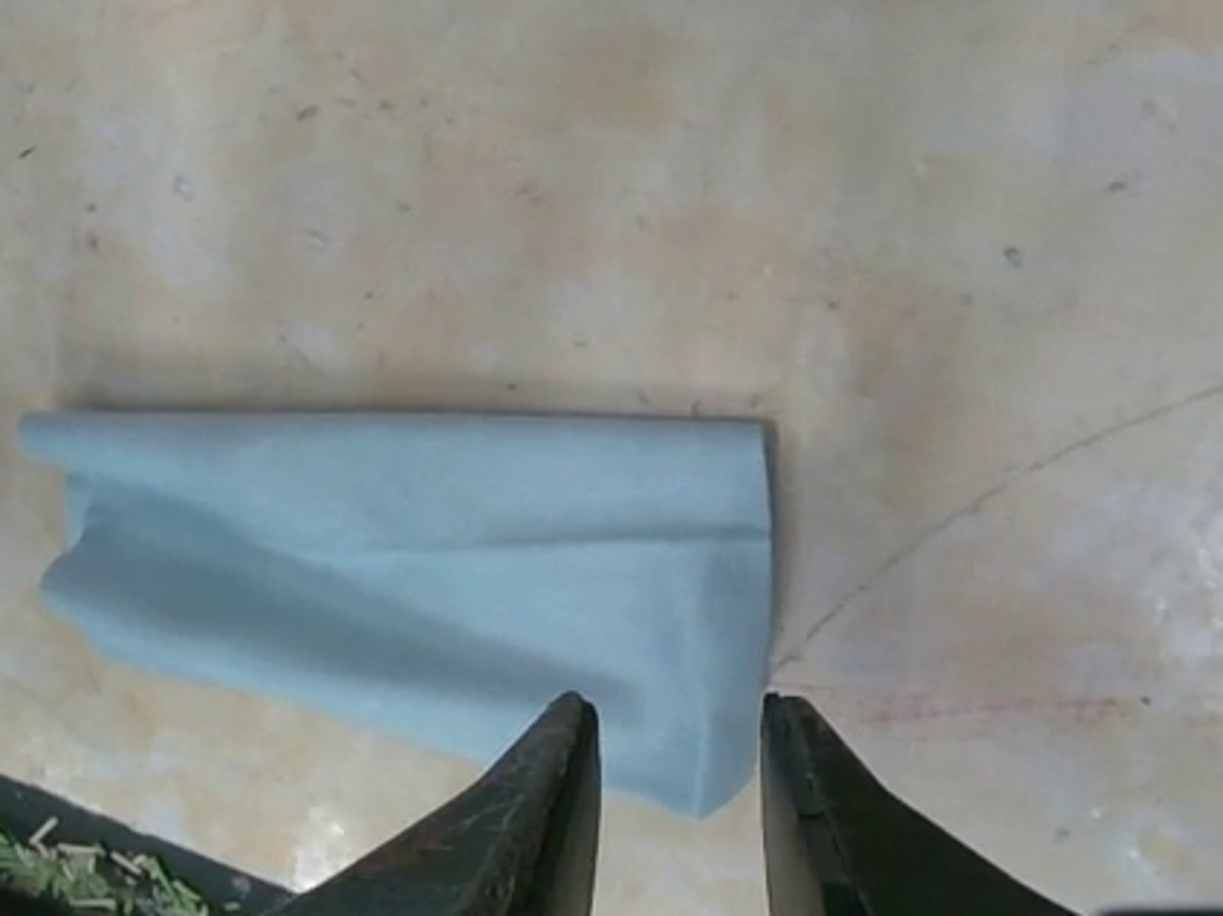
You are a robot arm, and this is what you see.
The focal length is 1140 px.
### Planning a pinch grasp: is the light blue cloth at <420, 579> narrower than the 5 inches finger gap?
yes

